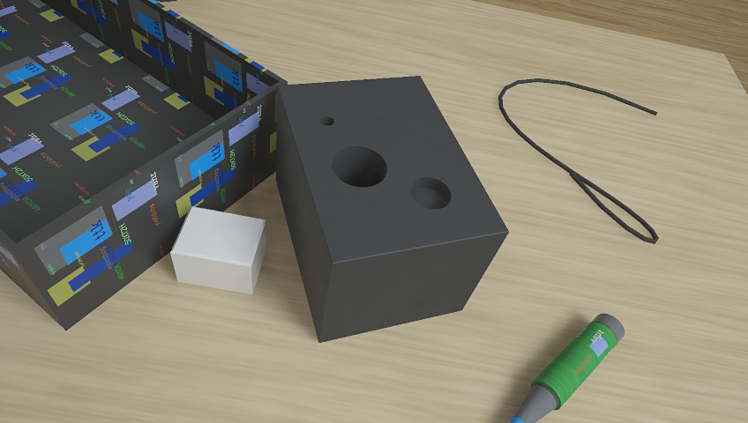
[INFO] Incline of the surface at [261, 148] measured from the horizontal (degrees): 90°
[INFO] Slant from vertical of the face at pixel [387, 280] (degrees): 0°
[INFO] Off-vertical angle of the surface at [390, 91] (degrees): 90°
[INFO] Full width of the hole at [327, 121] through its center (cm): 0.7 cm
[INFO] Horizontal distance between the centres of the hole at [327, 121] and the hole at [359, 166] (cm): 3.5 cm
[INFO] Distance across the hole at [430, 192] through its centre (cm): 2.1 cm
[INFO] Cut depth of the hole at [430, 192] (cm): 0.8 cm
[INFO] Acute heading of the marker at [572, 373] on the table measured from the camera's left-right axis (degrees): 41°
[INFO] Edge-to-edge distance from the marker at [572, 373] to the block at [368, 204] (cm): 5.4 cm
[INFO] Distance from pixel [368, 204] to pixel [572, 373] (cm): 14.2 cm
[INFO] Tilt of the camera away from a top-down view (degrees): 40°
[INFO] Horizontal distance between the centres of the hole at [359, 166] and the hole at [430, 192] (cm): 3.8 cm
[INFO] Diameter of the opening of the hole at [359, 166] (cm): 2.8 cm
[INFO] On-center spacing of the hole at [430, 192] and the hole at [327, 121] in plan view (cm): 6.9 cm
